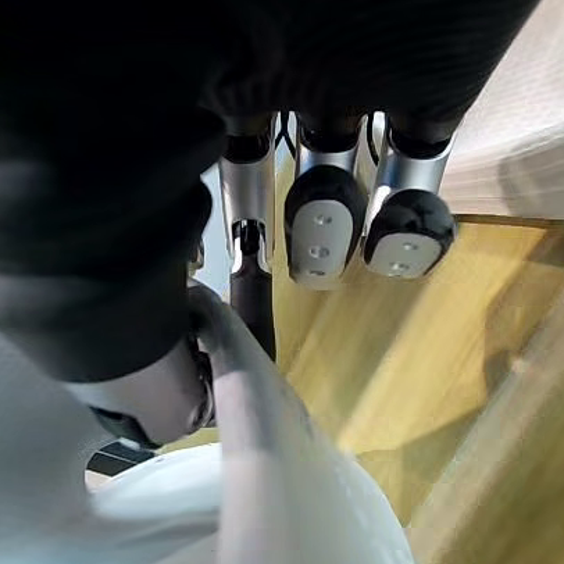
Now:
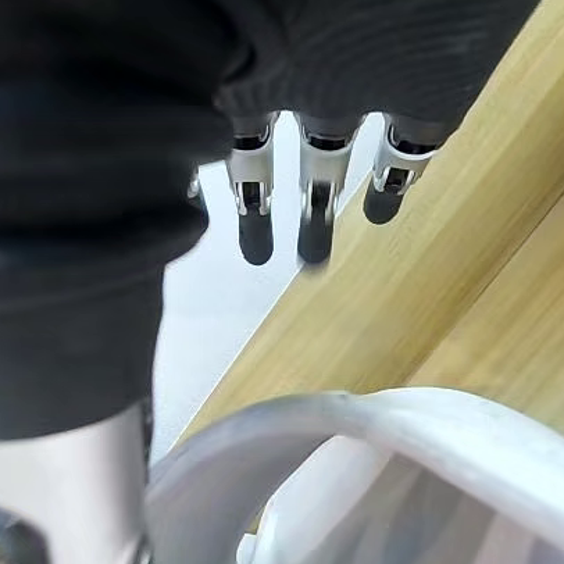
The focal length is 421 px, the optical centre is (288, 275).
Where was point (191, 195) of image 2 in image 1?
on the gripper
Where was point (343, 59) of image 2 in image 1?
on the gripper
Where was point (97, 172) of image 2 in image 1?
on the gripper
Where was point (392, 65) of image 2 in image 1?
on the gripper
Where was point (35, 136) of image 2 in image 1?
on the gripper
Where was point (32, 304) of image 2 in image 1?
on the gripper
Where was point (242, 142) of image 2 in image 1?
on the gripper
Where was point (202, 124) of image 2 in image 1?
on the gripper
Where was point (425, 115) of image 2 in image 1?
on the gripper
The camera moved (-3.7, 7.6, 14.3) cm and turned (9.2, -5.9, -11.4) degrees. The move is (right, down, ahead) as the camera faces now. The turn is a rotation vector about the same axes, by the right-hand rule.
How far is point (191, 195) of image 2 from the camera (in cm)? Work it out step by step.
Match in image 1: it moves with the camera, so can't triangulate
Depth ≈ 6.0 cm
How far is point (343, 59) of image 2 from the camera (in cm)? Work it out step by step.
Match in image 1: it moves with the camera, so can't triangulate
Depth ≈ 6.2 cm
